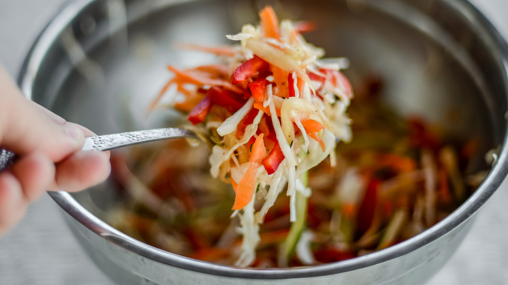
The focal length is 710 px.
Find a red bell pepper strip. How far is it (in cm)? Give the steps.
Pixel: (225, 98)
Edge pixels: (208, 90), (242, 106)
Apparent size = √((242 - 208)² + (106 - 90)²) = 38 px
Real size ≈ 1.9 cm
Depth = focal length × real size / apparent size = 710 × 1.9 / 38 = 35.5 cm
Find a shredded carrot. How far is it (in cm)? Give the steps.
Pixel: (250, 175)
Edge pixels: (238, 209), (262, 134)
Apparent size = √((262 - 238)² + (209 - 134)²) = 79 px
Real size ≈ 3.7 cm
Depth = focal length × real size / apparent size = 710 × 3.7 / 79 = 33.3 cm
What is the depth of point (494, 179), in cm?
34.3
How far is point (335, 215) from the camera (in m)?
0.44
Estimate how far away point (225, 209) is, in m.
0.46
